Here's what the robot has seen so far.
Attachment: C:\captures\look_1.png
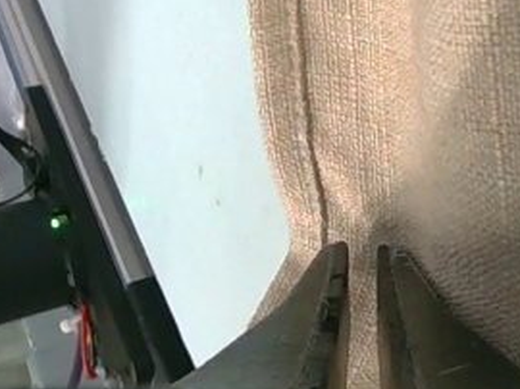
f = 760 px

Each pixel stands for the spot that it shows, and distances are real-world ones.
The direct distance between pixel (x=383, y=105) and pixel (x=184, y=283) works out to 19.1cm.
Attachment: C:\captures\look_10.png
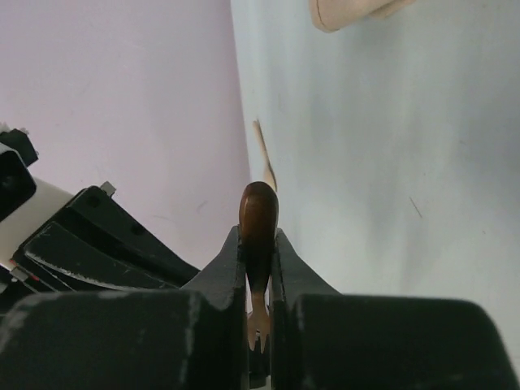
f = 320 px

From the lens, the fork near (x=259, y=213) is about 10.7cm away.
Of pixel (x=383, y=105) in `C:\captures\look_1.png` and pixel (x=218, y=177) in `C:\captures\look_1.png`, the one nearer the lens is pixel (x=383, y=105) in `C:\captures\look_1.png`.
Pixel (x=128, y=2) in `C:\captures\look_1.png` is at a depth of 28.8cm.
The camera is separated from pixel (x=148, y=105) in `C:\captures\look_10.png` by 64.2cm.
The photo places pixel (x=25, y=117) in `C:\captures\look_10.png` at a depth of 59.5cm.
